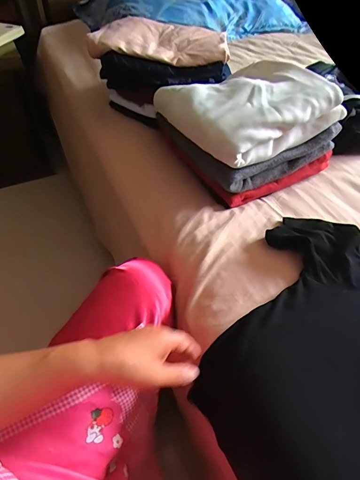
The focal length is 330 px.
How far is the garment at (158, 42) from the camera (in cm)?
73.1
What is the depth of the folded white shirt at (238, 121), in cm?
62.1
